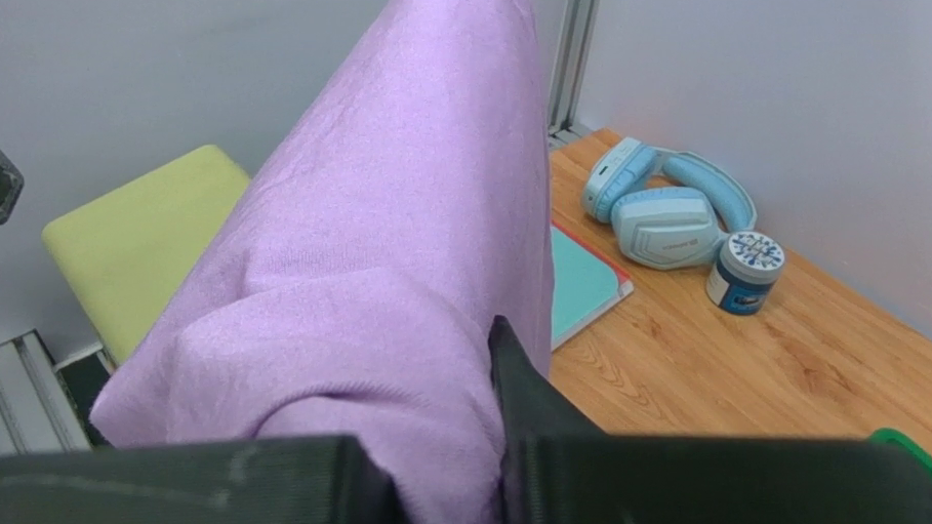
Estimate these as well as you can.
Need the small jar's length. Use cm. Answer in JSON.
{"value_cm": 9.0}
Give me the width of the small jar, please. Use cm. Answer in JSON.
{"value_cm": 6.2}
